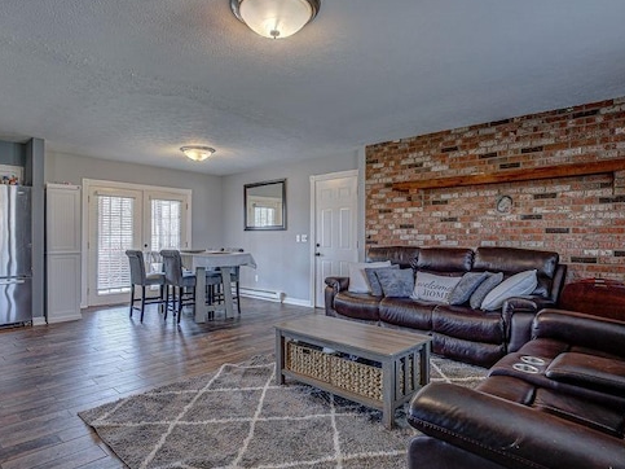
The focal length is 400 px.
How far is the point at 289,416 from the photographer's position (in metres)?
2.50

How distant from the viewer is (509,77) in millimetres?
3284

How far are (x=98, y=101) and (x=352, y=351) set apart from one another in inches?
126

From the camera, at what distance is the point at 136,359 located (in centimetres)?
354

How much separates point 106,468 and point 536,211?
4.33m

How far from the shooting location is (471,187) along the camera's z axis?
4.72 metres

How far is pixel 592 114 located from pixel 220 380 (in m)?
4.17

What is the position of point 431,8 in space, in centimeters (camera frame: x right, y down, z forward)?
(66, -126, 228)

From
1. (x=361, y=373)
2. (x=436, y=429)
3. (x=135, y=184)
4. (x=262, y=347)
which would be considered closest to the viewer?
(x=436, y=429)

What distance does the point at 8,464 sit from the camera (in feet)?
6.21

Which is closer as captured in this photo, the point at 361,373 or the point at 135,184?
the point at 361,373

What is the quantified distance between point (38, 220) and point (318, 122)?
12.6 ft

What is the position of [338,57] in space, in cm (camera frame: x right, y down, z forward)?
(18, -126, 285)

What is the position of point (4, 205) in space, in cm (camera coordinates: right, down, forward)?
(-378, -36, 459)

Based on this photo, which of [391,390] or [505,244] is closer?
[391,390]

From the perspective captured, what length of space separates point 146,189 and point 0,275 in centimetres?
271

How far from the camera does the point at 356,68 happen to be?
3.03m

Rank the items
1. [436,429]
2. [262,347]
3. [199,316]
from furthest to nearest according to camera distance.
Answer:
1. [199,316]
2. [262,347]
3. [436,429]

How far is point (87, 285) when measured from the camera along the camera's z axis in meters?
6.02

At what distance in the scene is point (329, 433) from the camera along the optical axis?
91.2 inches

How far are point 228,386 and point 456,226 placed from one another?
324cm

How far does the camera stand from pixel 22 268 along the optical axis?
4.73 meters

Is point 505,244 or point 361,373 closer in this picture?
point 361,373
